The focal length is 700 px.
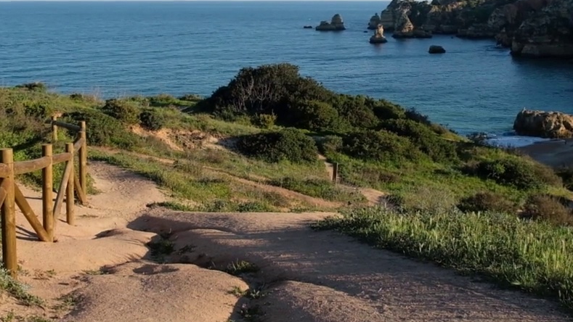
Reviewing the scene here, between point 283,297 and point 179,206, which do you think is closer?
point 283,297

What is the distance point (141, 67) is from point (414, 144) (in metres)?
51.4

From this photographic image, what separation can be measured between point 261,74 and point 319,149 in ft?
30.9

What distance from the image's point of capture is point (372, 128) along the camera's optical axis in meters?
30.3

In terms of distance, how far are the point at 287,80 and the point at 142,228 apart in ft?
71.5

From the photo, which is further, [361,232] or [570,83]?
[570,83]

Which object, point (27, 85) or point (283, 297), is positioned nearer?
point (283, 297)

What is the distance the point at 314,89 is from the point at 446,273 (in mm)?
25236

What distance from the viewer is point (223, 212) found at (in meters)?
14.2

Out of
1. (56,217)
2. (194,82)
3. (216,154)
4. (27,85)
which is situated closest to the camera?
(56,217)

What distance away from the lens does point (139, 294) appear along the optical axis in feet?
24.1

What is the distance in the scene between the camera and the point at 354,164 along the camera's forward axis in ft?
79.1

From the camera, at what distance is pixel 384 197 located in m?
19.4

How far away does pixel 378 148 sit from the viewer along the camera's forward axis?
1013 inches

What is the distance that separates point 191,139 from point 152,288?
54.8 ft

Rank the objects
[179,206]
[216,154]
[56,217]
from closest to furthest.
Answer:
[56,217] < [179,206] < [216,154]

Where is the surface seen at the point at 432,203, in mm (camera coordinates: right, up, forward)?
(3443, -998, 16766)

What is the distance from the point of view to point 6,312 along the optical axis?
6.20 m

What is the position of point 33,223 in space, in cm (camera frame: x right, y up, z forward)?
(-333, -83, 901)

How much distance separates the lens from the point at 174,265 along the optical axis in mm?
9047

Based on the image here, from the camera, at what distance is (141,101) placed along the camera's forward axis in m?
31.4

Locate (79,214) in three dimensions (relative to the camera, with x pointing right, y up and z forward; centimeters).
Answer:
(-410, -106, 1360)

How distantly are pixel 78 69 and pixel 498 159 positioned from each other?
5142 cm
